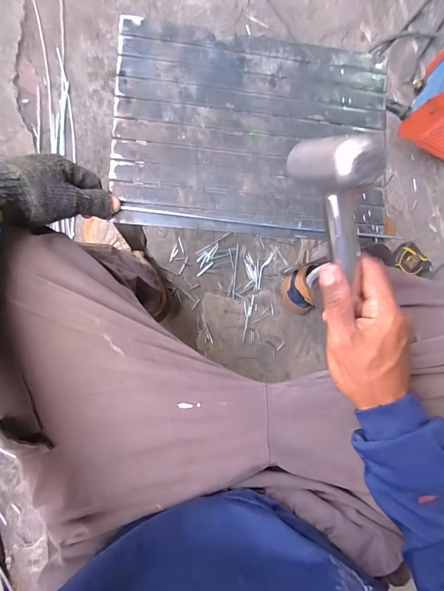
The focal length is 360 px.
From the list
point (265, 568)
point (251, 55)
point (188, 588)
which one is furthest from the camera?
point (251, 55)

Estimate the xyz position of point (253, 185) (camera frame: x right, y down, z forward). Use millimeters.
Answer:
(39, -136, 440)

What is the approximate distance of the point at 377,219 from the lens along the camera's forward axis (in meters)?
0.458

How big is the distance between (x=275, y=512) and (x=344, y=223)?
0.274 meters

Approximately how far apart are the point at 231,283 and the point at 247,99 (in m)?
0.441

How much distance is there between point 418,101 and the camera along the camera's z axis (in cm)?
76.4

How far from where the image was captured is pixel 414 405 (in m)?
0.300

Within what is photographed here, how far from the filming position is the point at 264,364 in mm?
827

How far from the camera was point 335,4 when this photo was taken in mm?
893

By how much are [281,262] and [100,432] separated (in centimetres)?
60.6

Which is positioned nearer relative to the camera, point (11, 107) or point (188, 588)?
point (188, 588)

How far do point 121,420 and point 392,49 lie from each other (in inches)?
38.95

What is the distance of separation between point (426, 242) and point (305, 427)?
0.732 metres

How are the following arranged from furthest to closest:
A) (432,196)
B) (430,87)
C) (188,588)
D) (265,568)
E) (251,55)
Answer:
(432,196), (430,87), (251,55), (265,568), (188,588)

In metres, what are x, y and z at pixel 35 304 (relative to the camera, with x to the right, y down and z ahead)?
(-0.163, 0.008, 0.313)

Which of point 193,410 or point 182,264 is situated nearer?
point 193,410

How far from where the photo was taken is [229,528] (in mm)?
311

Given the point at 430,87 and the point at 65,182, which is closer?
the point at 65,182

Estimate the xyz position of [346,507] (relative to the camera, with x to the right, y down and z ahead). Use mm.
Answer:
(130, 223, 374)

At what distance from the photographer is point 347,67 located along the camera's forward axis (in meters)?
0.470

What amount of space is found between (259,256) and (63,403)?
1.958ft

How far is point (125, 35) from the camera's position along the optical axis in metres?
0.431

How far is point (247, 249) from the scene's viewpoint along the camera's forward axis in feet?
2.736
